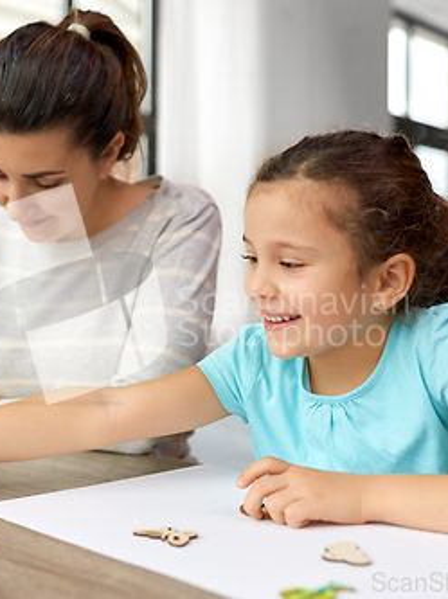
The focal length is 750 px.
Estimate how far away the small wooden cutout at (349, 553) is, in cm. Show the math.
Endpoints: (322, 553), (371, 561)
Real size ≈ 3.9 cm
Size in the image = √((371 − 322)² + (561 − 553)²) = 50 px
Depth = focal length × real size / size in the image = 750 × 3.9 / 50 = 58.5 cm
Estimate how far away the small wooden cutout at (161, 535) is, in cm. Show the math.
Endpoints: (134, 530), (189, 541)
Real size ≈ 4.8 cm
Size in the image = √((189 − 134)² + (541 − 530)²) = 56 px
Depth = focal length × real size / size in the image = 750 × 4.8 / 56 = 64.3 cm
